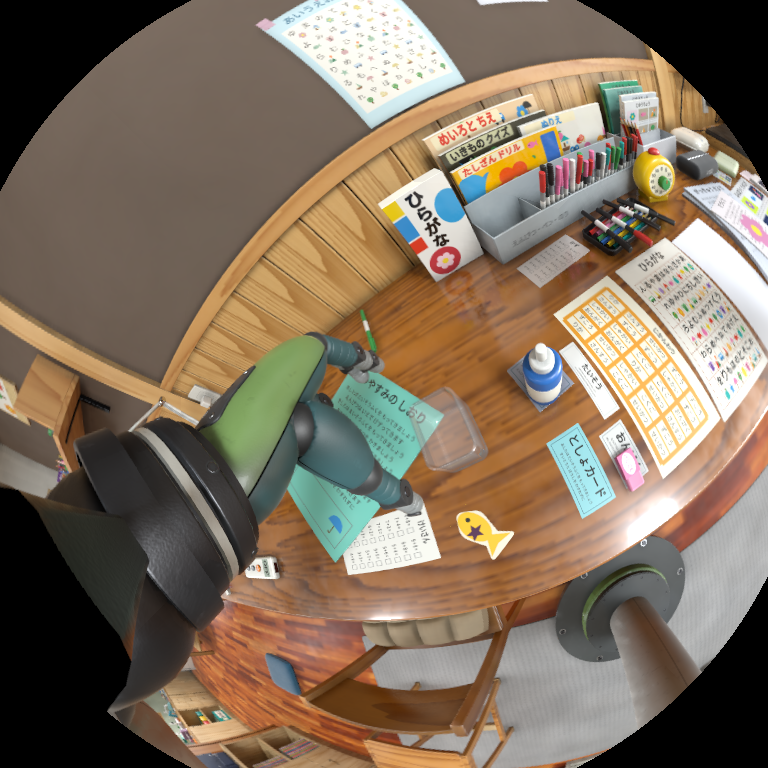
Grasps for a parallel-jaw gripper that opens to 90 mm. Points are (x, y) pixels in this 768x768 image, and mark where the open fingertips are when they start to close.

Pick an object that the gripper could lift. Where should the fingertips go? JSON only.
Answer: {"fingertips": [[613, 480], [642, 459]]}

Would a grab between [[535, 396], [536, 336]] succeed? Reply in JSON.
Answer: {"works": true}

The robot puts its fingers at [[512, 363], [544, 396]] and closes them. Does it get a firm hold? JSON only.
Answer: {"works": false, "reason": "slips"}

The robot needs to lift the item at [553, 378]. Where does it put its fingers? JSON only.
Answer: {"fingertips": [[519, 368], [564, 364]]}

